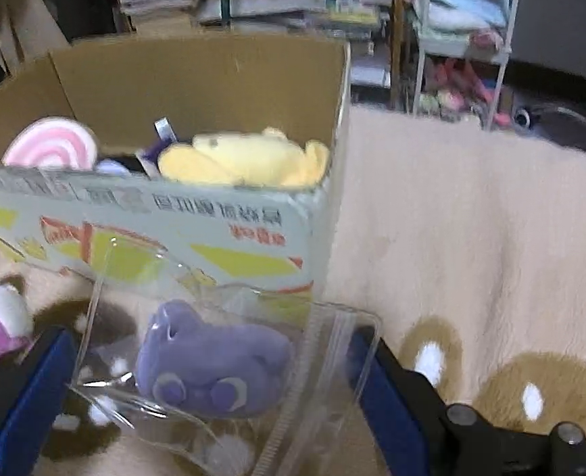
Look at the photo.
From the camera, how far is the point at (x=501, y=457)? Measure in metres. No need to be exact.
approx. 0.07 m
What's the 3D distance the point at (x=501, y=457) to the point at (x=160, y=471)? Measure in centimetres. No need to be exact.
approx. 19 cm
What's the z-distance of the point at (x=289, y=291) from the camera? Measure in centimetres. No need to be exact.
approx. 21 cm
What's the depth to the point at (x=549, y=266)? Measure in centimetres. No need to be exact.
approx. 26 cm
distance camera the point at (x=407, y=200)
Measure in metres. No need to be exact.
approx. 0.31 m
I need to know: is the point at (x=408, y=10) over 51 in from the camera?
no
